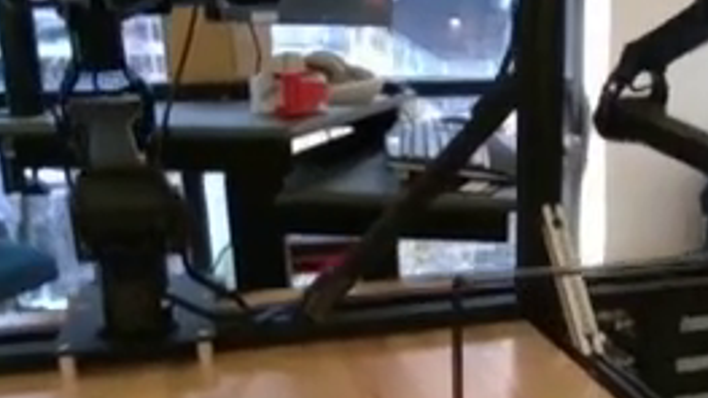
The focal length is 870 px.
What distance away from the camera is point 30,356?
0.775 m

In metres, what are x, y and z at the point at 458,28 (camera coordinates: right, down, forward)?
(0.460, -0.721, 3.793)

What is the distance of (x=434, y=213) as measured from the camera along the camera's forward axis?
108.5 centimetres

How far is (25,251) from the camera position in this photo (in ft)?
10.116

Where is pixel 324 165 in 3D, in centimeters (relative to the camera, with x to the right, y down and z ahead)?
(-3.7, -4.8, 134.9)

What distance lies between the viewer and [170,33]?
1.452 meters

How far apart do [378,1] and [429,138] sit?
0.331 metres

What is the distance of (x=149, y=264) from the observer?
2.554 feet

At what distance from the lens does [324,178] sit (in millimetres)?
1251

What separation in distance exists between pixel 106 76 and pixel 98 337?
0.709 ft

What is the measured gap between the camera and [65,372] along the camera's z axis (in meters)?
0.763

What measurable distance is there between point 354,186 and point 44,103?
0.464m

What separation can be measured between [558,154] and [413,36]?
3.064 metres

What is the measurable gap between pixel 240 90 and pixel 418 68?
2434 millimetres

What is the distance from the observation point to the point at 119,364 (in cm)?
77.9

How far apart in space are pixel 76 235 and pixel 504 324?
0.383m

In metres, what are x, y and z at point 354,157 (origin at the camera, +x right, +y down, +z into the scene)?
(0.007, -0.062, 1.390)

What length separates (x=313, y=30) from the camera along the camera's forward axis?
1.340 metres
